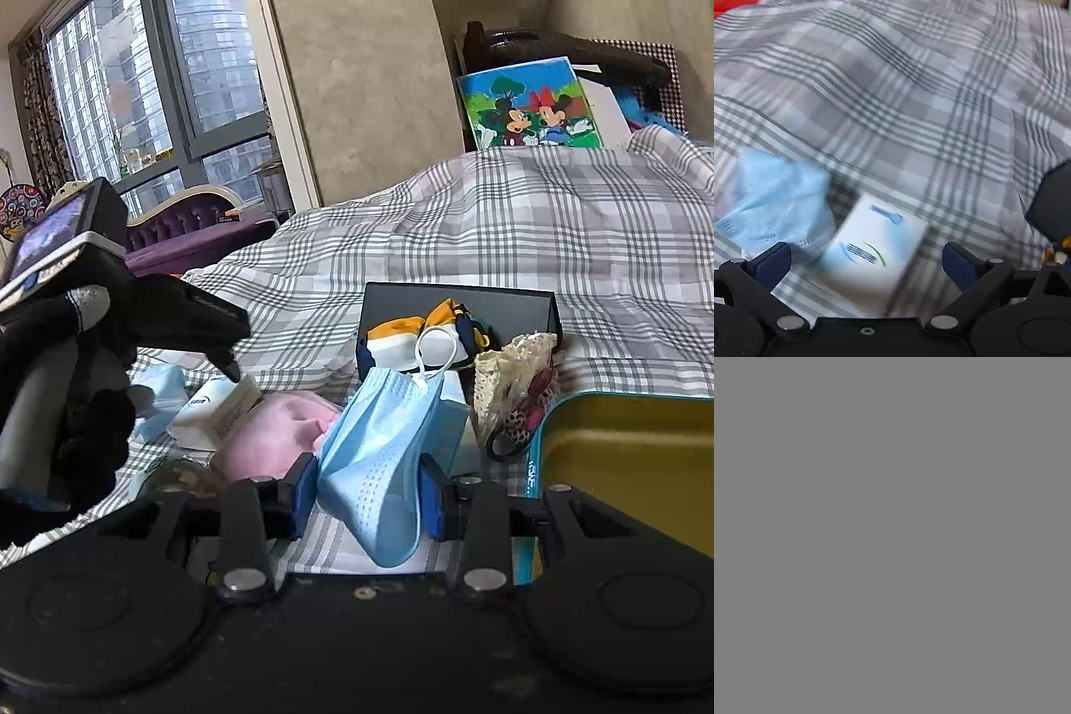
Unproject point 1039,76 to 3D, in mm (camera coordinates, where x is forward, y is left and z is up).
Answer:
(293, -201, 138)

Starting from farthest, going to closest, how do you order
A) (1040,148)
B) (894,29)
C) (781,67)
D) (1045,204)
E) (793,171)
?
(894,29)
(1040,148)
(781,67)
(1045,204)
(793,171)

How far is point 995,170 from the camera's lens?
0.789ft

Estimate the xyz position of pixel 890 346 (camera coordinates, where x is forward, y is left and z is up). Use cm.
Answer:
(5.3, -0.1, -4.0)

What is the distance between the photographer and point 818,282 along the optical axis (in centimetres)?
16.9

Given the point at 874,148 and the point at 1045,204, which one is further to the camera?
the point at 874,148

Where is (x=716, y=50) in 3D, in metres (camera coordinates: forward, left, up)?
(0.285, 0.255, 0.194)

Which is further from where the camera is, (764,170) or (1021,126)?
(1021,126)

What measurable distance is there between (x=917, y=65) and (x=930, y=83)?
0.104ft

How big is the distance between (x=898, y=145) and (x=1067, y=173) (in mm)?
156

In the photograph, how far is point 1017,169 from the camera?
244 mm

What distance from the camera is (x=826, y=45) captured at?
25.6 cm

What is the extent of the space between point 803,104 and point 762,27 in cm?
20.5

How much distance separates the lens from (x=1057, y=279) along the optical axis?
0.265 ft

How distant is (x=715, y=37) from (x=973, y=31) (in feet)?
1.335

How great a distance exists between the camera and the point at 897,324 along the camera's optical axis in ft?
0.204

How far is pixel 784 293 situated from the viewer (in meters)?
0.164

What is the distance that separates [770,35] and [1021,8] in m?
0.486

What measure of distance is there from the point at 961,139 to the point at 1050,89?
0.172 metres

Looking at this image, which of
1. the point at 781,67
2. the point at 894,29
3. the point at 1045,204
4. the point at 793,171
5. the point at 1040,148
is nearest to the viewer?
the point at 793,171

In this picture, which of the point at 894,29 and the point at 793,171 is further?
the point at 894,29

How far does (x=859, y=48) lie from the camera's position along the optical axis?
271 millimetres

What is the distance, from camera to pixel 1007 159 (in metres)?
0.250
